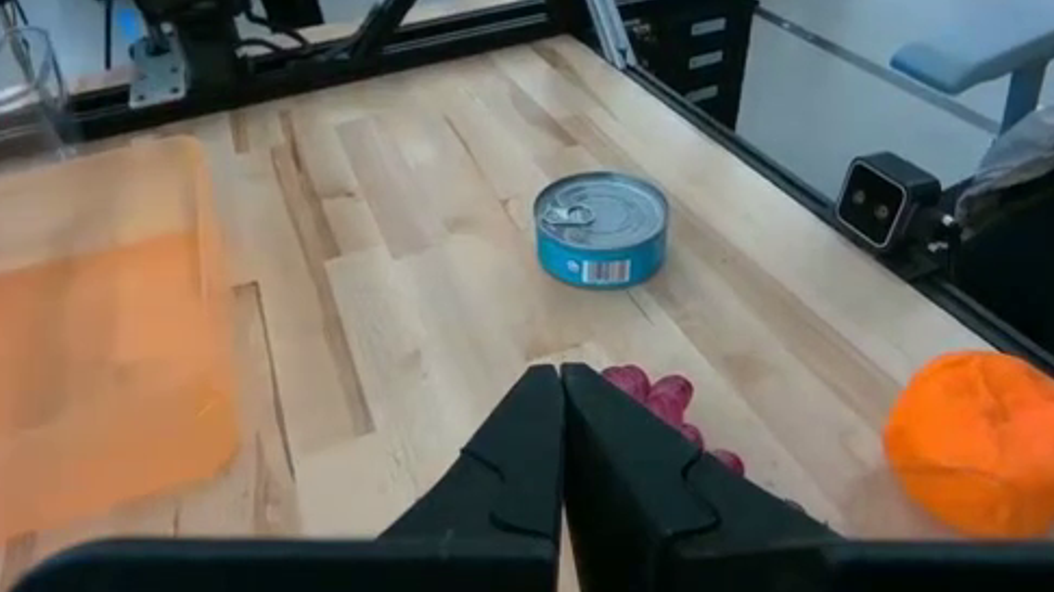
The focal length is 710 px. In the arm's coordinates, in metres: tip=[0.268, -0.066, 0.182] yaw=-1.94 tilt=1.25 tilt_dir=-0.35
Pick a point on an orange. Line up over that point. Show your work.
Orange: pixel (994, 441)
Going straight down, the gripper lands: below the picture
Offset right in the picture ≈ 0.171 m
Offset up in the picture ≈ 0.094 m
Picture right, in the arm's axes = (cos(yaw), sin(yaw)) = (cos(-1.94), sin(-1.94)) = (-0.361, -0.933)
Picture up, in the arm's axes = (-sin(yaw), cos(yaw)) = (0.933, -0.361)
Move = offset right · picture right + offset up · picture up = 0.171 · (-0.361, -0.933) + 0.094 · (0.933, -0.361) = (0.026, -0.193) m
Goal = tip + move = (0.268, -0.066) + (0.026, -0.193) = (0.294, -0.259) m
Length of the move = √(0.026² + (-0.193)²) = 0.195 m
Already lined up (within 0.02 m)? 0.195 ≥ 0.02, so no
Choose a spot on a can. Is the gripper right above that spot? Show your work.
Can: pixel (599, 209)
Going straight down, the gripper lands: below the picture
Offset right in the picture ≈ 0.042 m
Offset up in the picture ≈ 0.297 m
Picture right, in the arm's axes = (cos(yaw), sin(yaw)) = (cos(-1.94), sin(-1.94)) = (-0.361, -0.933)
Picture up, in the arm's axes = (-sin(yaw), cos(yaw)) = (0.933, -0.361)
Move = offset right · picture right + offset up · picture up = 0.042 · (-0.361, -0.933) + 0.297 · (0.933, -0.361) = (0.262, -0.146) m
Goal = tip + move = (0.268, -0.066) + (0.262, -0.146) = (0.530, -0.212) m
Length of the move = √(0.262² + (-0.146)²) = 0.300 m
Lined up (within 0.02 m)? 0.300 ≥ 0.02, so no
